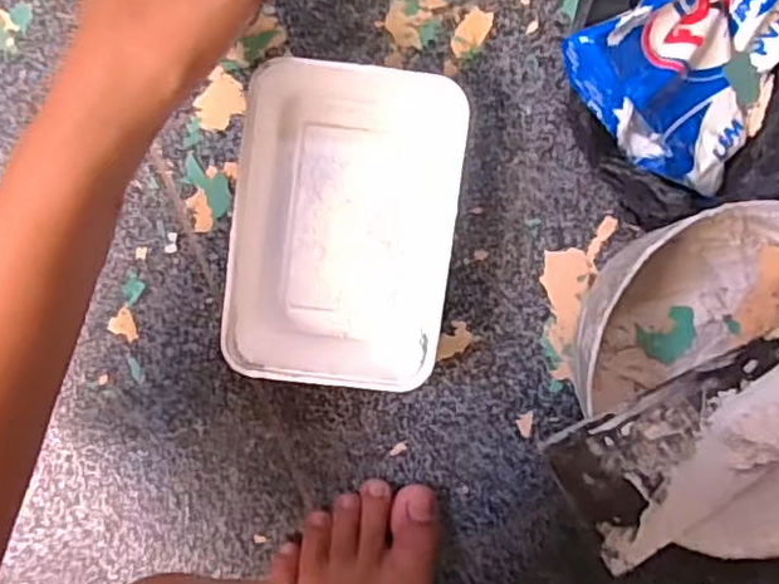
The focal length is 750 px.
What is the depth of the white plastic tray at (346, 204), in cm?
41.5
